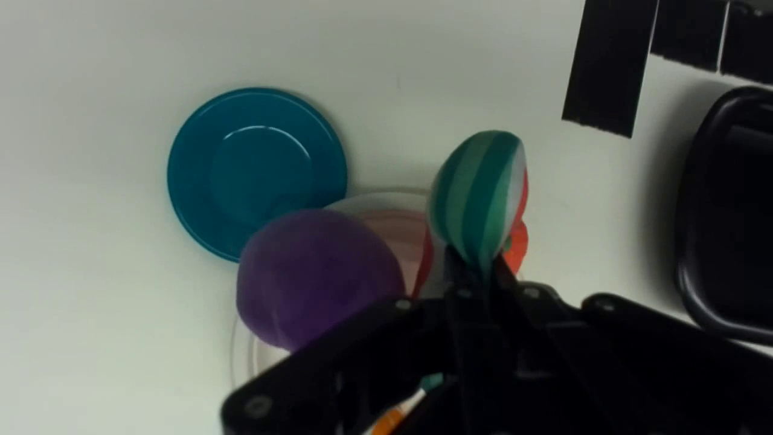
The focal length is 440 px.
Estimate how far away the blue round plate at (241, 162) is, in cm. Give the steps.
True size ≈ 9.8 cm
Edge pixels: (175, 209), (325, 120)
Size in pixels = √((325 - 175)² + (209 - 120)²) = 174 px
Depth = focal length · true size / size in pixels = 440 · 9.8 / 174 = 24.8 cm
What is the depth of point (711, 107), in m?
0.271
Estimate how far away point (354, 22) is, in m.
0.270
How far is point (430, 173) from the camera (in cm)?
27.5
